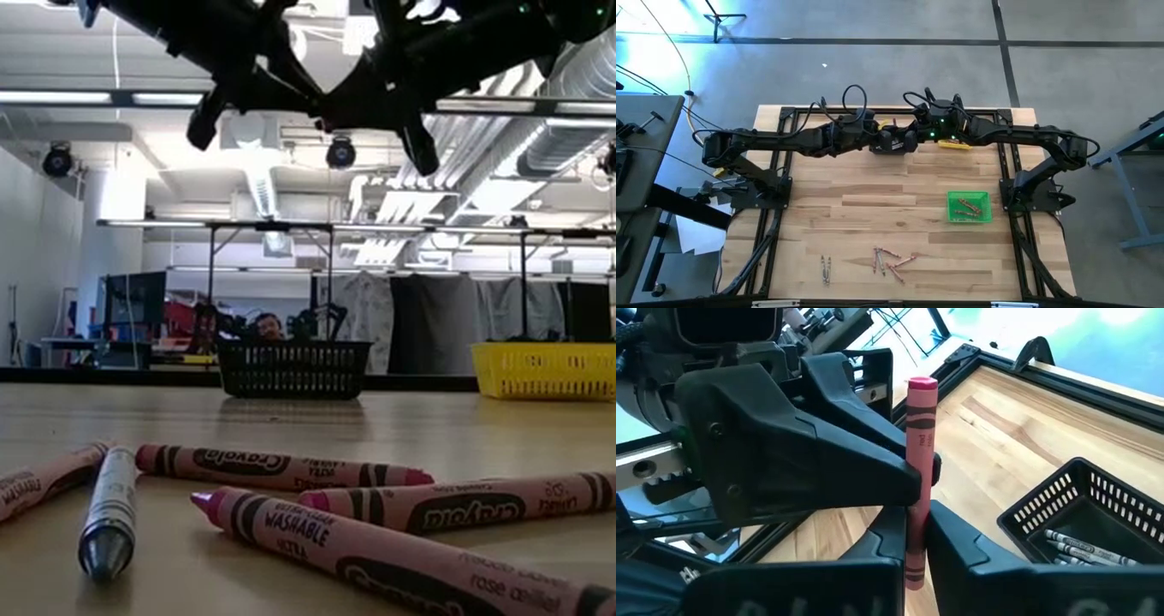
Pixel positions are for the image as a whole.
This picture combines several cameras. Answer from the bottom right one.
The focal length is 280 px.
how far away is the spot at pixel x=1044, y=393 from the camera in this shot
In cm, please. Close to 43.5 centimeters.
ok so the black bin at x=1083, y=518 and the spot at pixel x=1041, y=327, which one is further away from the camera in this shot The spot at pixel x=1041, y=327 is farther.
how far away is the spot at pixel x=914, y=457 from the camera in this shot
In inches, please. Depth: 3.3 inches.
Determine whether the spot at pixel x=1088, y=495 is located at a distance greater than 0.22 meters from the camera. yes
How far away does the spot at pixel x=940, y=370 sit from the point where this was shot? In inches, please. It's roughly 24.1 inches from the lens.
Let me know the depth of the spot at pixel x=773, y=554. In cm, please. It's about 60.1 centimeters away.
